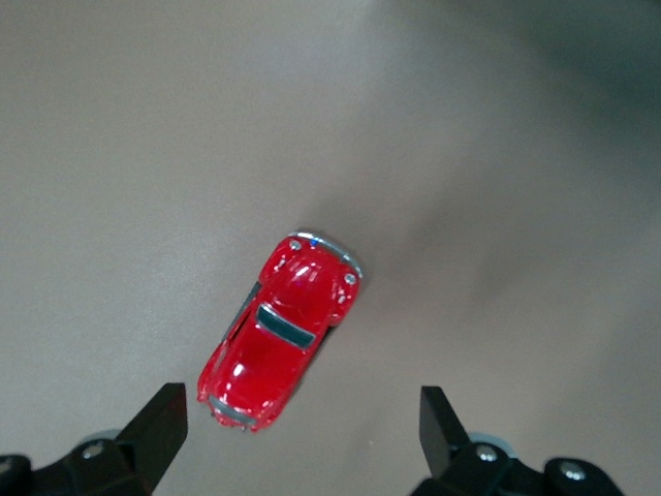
the point at (x=453, y=244) z distance from camera:
214 millimetres
distance the point at (x=210, y=151) to the point at (x=453, y=244):
138 millimetres
the point at (x=630, y=367) depth value:
222 millimetres
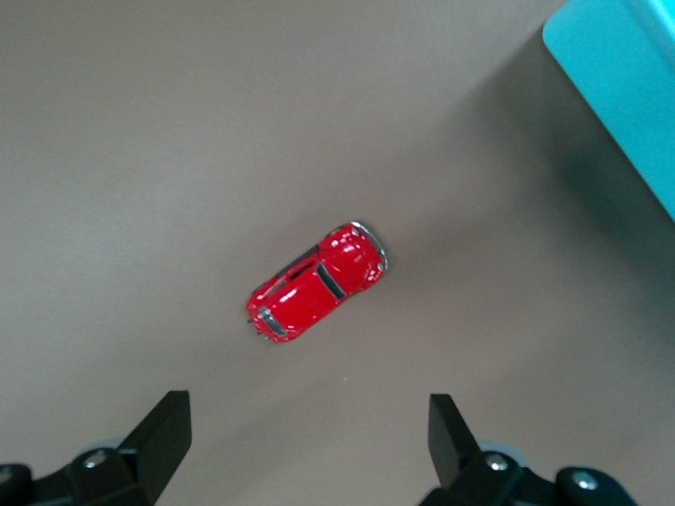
the point at (x=328, y=452) z distance from camera:
339 millimetres
distance the point at (x=497, y=138) to the point at (x=93, y=268):
313 millimetres
the point at (x=387, y=263) depth value:
309 millimetres
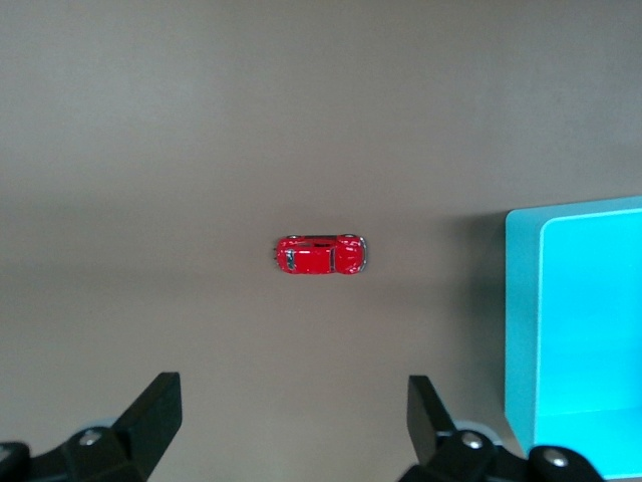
the point at (x=356, y=48) z distance from camera:
432 millimetres
distance the point at (x=356, y=48) to the point at (x=342, y=38):
19 millimetres
the point at (x=237, y=266) depth value:
498 millimetres
